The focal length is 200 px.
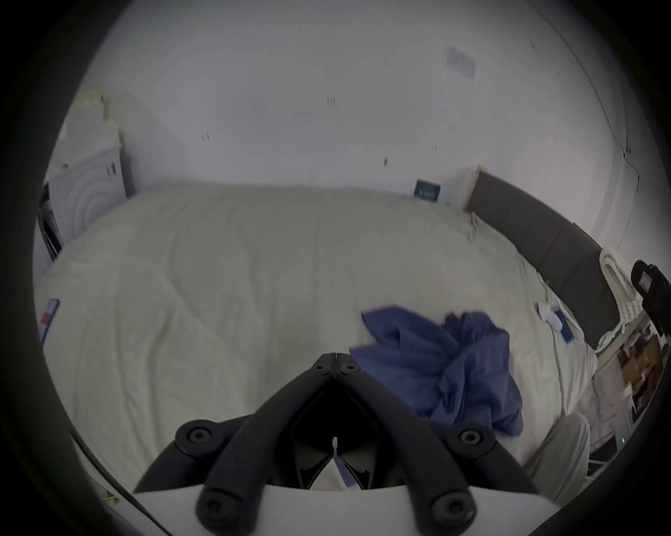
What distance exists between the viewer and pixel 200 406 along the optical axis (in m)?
0.17

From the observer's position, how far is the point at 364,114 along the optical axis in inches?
31.03

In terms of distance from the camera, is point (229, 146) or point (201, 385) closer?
point (201, 385)

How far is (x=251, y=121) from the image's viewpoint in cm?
74.3

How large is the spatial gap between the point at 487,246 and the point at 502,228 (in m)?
0.27

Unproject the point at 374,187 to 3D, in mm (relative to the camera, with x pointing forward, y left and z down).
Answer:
(1039, -216, -457)

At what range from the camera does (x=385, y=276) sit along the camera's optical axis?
1.406 feet

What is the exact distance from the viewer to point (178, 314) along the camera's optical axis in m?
0.26

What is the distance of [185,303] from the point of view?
282 millimetres

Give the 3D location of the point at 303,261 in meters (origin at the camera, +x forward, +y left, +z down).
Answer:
(0.425, 0.071, -0.015)

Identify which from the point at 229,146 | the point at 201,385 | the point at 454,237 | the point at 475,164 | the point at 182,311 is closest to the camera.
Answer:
the point at 201,385

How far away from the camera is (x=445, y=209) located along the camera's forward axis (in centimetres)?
93.9

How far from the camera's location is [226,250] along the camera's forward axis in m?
0.41

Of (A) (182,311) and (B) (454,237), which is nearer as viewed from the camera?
(A) (182,311)

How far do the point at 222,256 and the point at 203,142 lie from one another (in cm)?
86.5

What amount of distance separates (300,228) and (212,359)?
406 millimetres

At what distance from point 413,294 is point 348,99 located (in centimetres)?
94.5

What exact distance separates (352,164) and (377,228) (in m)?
0.54

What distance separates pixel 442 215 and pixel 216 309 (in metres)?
0.97

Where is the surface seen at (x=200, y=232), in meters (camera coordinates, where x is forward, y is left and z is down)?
(0.455, 0.370, -0.100)

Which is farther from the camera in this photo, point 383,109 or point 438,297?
point 383,109

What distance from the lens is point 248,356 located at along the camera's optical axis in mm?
245

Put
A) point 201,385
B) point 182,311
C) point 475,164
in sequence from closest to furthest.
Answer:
point 201,385 < point 182,311 < point 475,164
